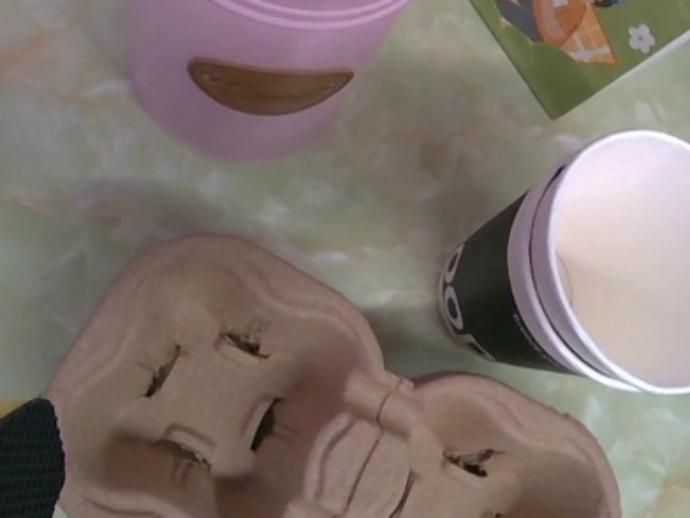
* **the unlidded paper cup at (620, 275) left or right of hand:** right
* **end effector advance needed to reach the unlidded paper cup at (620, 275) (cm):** 18
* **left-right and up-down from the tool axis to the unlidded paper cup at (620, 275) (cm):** 10 right; 11 down
